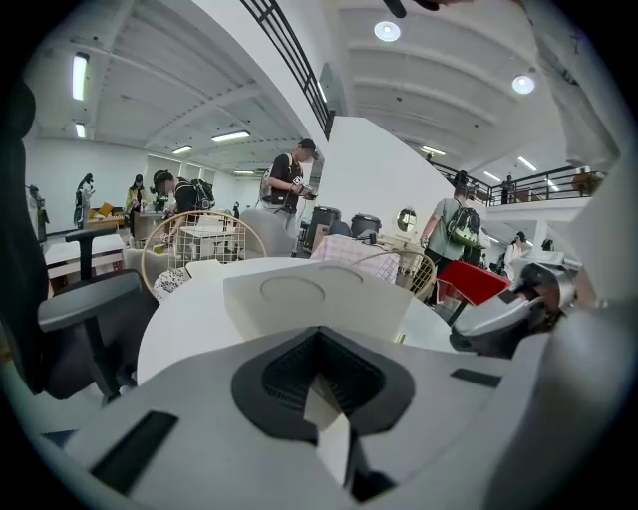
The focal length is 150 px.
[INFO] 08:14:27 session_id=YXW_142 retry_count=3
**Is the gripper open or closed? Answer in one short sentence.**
The gripper looks at least partly open, with a gap between its jaws.

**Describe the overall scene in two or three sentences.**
This is a wide, fisheye view of a large indoor space with white walls, ceiling lights and a railed upper level. Several people stand among tables, chairs and various items, some of them wearing backpacks. In the foreground, a gripper is held over a round white table.

**Find the depth of point <390, 236>. Give it in metres.**
In this image, the depth of point <390, 236> is roughly 3.192m.

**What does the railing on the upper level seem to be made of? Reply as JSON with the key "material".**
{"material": "metal"}

**quick q: point <249, 311> farther from cam than the box seen at <320, 298>?**
No

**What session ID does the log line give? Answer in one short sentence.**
The session ID is YXW_142.

